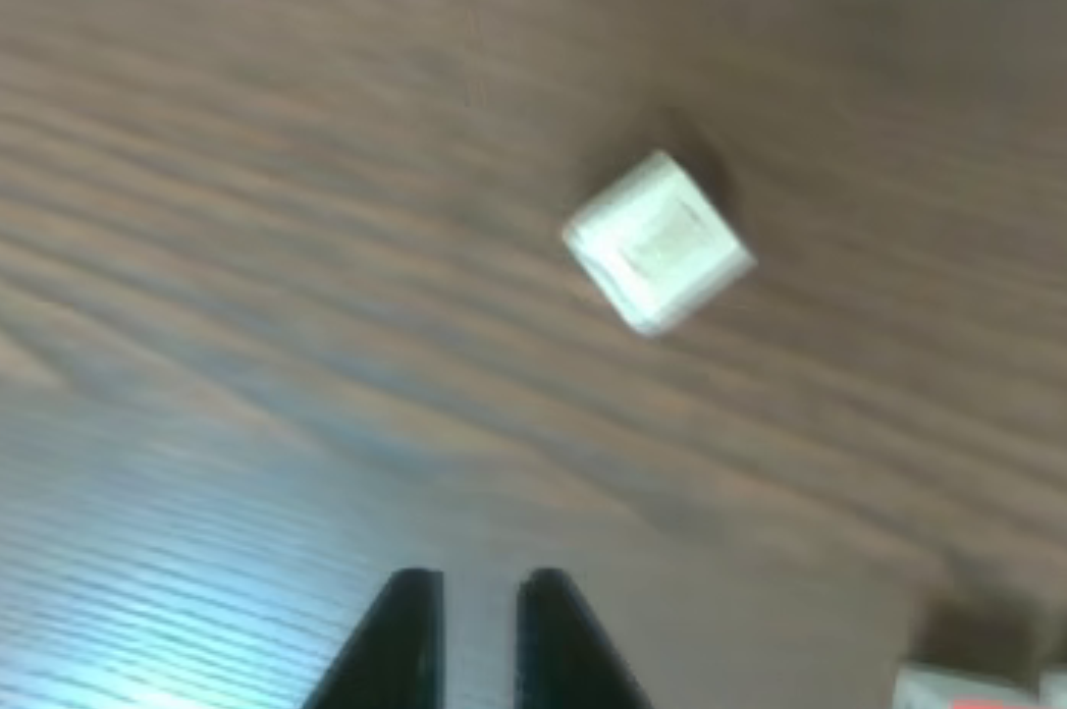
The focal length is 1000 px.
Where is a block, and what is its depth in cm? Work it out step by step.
Pixel: (652, 239)
Edge pixels: (602, 287), (711, 203)
Size in pixels = sqrt((711 - 602)^2 + (287 - 203)^2) = 138 px
Actual size: about 3.3 cm
Distance from the camera = focal length * actual size / size in pixels = 1000 * 3.3 / 138 = 23.9 cm
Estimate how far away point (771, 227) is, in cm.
27.1
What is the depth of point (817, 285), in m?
0.27
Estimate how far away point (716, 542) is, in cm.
26.1
